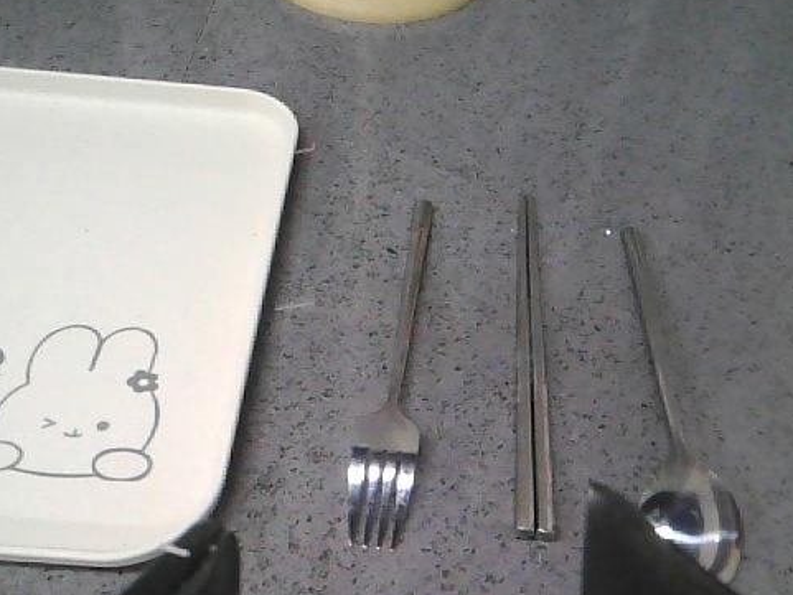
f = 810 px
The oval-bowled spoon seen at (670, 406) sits 23.1 centimetres from the gripper's fingertips.
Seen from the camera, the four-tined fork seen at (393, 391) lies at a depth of 32.1 centimetres.
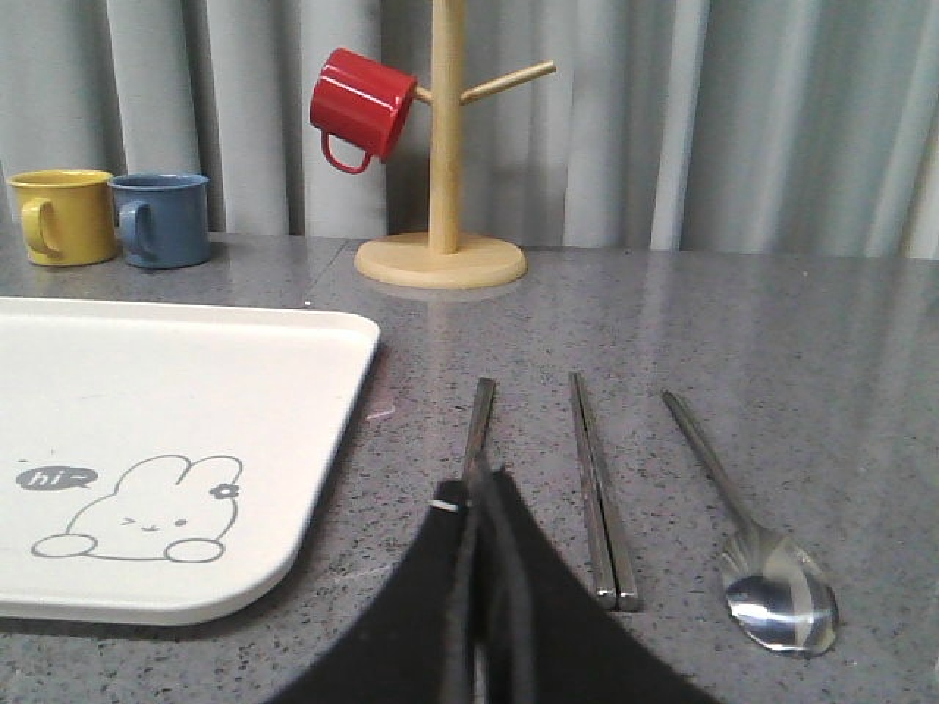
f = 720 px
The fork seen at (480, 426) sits 23.7 centimetres from the gripper's fingertips.
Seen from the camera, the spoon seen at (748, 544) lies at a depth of 27.4 centimetres.
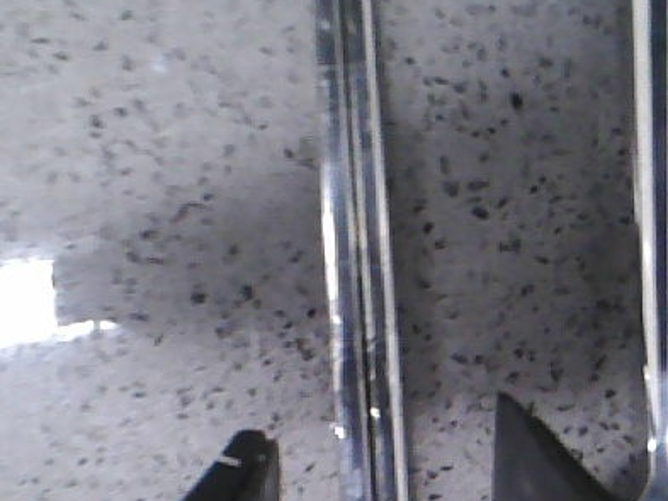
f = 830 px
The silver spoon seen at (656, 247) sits 7.2 centimetres from the gripper's fingertips.
